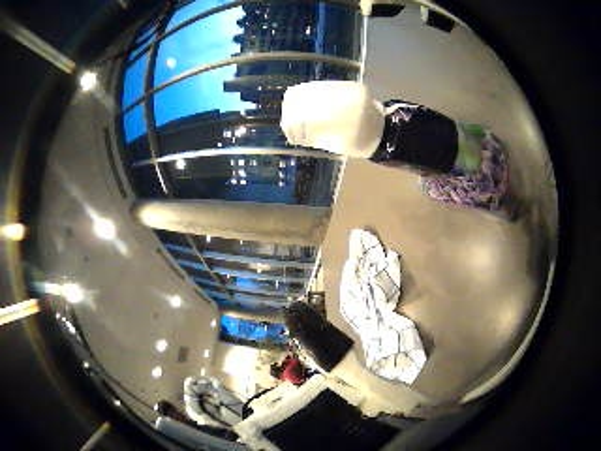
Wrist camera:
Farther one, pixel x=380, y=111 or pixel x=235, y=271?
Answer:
That's pixel x=235, y=271.
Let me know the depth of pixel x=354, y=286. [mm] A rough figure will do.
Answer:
359 millimeters or so.
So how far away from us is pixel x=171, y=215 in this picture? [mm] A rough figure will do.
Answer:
It's about 1745 millimeters away.
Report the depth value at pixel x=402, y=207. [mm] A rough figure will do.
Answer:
286 millimeters, roughly.
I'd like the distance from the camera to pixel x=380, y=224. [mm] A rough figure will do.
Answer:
Roughly 377 millimeters from the viewpoint.
